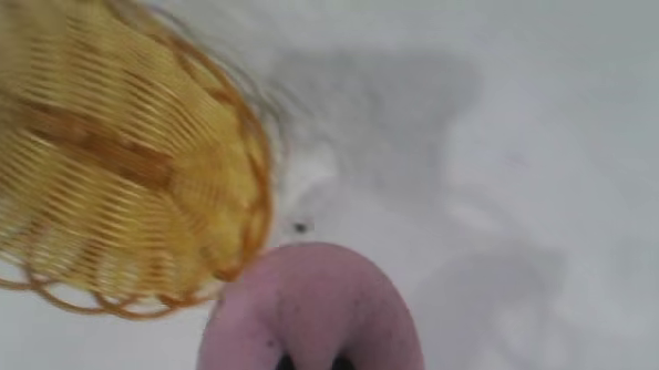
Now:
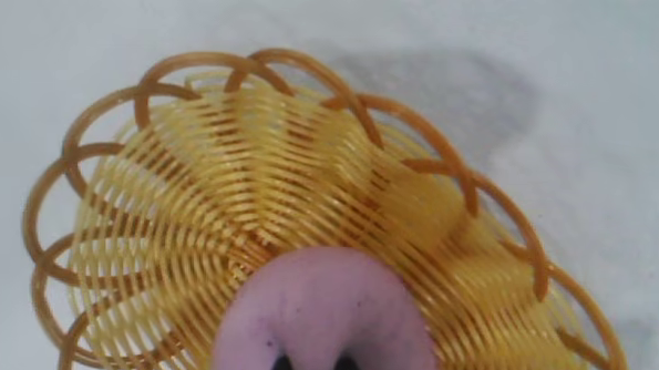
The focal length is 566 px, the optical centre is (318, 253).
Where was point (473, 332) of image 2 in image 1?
[187, 126]
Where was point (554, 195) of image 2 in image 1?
[230, 23]
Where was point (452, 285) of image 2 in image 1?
[162, 96]
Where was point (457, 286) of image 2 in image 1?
[165, 95]
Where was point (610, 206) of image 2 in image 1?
[268, 21]
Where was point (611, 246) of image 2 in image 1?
[278, 49]
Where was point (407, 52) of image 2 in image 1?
out of view
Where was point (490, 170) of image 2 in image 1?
[183, 16]
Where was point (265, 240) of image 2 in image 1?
[39, 104]
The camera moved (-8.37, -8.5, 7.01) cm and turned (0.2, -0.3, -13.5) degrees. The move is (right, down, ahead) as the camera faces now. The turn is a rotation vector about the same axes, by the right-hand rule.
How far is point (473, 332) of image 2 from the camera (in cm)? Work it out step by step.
In image 1: (187, 126)
Lens distortion: small
Corrected for the turn = (187, 126) rotated by (-0.2, 0.3, 13.5) degrees = (223, 102)
Parallax in x = 223 - 473 = -250 px
Pixels from centre = 223 - 318 = -95 px
Depth = (focal length * move right - pixels from centre * move ahead) / parallax = (566 * (-8.37) - (-95) * 7.01) / (-250) = (-4737.42 - (-665.95)) / (-250) = -4071.47 / (-250) = 16.3 cm
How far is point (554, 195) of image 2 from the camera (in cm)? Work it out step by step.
In image 1: (230, 23)
Lens distortion: small
Corrected for the turn = (230, 23) rotated by (-0.2, 0.3, 13.5) degrees = (289, 12)
Parallax in x = 289 - 554 = -265 px
Pixels from centre = 289 - 318 = -29 px
Depth = (focal length * move right - pixels from centre * move ahead) / parallax = (566 * (-8.37) - (-29) * 7.01) / (-265) = (-4737.42 - (-203.29)) / (-265) = -4534.13 / (-265) = 17.1 cm
